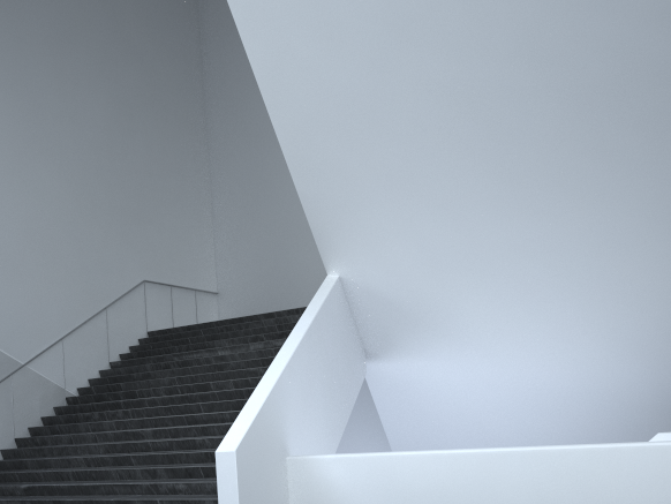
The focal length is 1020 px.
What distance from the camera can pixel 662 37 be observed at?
9.92 meters

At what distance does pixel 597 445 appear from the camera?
384 inches

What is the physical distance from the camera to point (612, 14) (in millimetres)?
9987

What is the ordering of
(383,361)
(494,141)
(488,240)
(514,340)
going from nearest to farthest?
(494,141), (488,240), (514,340), (383,361)

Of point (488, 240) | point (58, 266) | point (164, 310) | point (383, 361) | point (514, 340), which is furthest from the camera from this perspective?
point (164, 310)

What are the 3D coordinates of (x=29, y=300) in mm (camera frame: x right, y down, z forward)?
(-5455, 860, 17967)

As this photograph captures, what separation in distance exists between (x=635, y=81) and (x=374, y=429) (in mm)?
12747

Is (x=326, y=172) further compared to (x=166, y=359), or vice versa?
(x=166, y=359)

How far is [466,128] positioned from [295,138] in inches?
108

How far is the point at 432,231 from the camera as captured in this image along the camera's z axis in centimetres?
1401

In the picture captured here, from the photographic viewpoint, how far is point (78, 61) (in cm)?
2052

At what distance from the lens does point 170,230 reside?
23067mm

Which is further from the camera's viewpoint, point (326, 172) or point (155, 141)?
point (155, 141)

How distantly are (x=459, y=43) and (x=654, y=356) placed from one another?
5.27 m

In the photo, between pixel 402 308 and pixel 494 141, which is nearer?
pixel 494 141

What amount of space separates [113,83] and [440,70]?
11679 millimetres

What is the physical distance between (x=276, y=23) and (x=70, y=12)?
31.2 ft

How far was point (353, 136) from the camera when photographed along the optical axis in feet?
43.7

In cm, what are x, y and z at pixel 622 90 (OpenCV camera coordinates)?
(290, -163, 1062)

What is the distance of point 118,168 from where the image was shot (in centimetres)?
2136

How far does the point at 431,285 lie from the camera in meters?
15.0

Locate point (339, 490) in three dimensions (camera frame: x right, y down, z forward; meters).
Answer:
(0.05, 2.71, 11.52)

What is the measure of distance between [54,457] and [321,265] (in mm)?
8751
